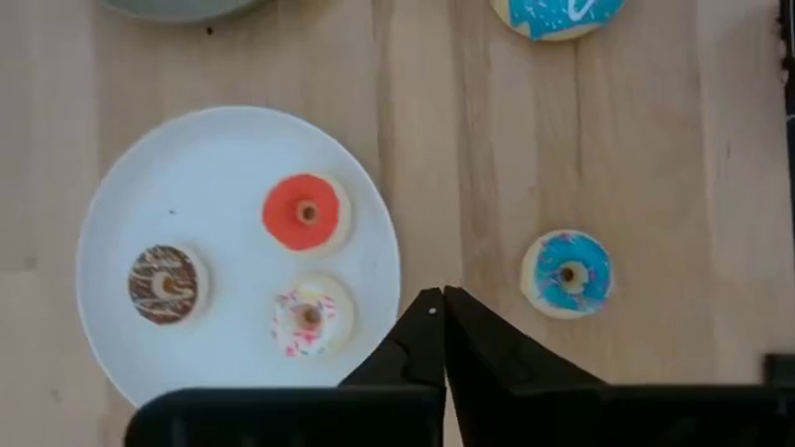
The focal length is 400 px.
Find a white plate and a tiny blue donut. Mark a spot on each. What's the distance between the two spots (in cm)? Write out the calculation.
White plate: at (186, 185), depth: about 25.6 cm
Tiny blue donut: at (567, 268), depth: about 22.3 cm
Difference in the image plane: about 23.5 cm
Depth difference = 25.6 - 22.3 = 3.3 cm
Distance = sqrt(difference in the image plane^2 + depth difference^2) = sqrt(23.5^2 + 3.3^2) = 23.7 cm
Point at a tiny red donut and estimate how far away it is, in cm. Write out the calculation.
Pixel: (307, 204)
Edges: (262, 212), (349, 212)
Size in the image = 349 - 262 = 87 px
Real size: about 5.0 cm
Distance from the camera = focal length * real size / size in the image = 400 * 5.0 / 87 = 23.0 cm
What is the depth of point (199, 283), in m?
0.242
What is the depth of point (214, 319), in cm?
25.3
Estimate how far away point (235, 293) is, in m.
0.253
